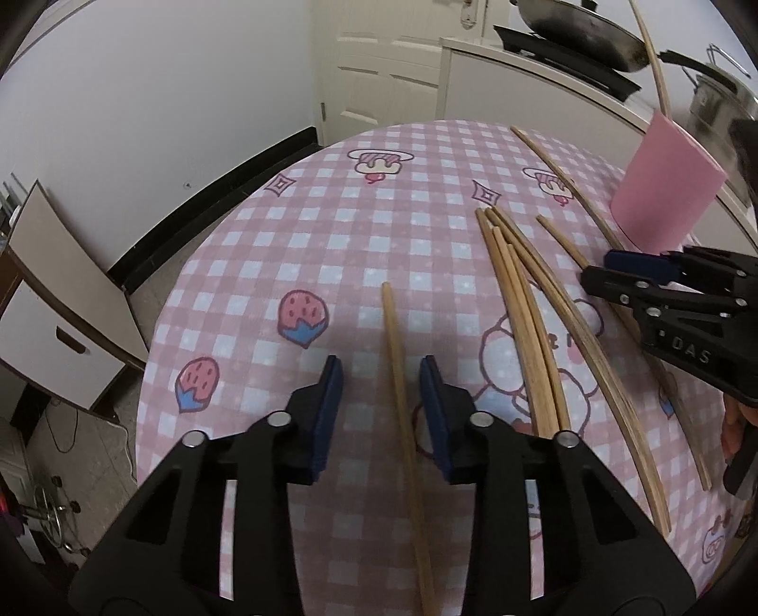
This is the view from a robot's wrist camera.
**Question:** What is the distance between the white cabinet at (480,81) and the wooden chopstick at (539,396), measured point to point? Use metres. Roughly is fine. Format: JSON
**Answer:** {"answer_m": 0.51}

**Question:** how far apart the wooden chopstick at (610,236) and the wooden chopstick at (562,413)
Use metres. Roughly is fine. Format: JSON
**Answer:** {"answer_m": 0.16}

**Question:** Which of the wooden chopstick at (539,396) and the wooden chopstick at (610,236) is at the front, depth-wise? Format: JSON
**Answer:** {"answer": "wooden chopstick at (539,396)"}

